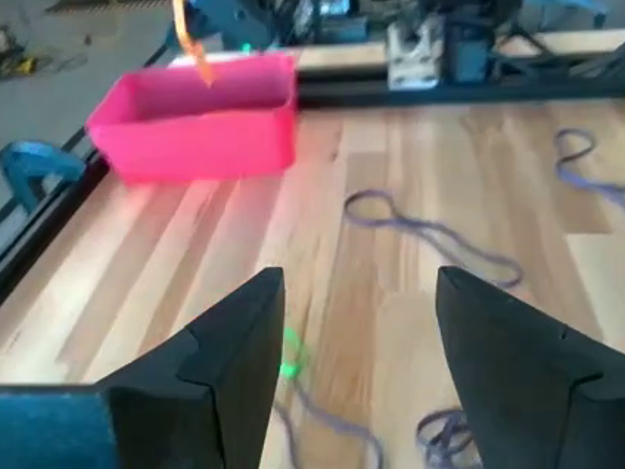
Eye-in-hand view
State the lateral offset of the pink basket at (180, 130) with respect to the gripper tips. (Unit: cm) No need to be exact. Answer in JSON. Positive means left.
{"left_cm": 13}

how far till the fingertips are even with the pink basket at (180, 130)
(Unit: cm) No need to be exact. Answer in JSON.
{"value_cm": 31}

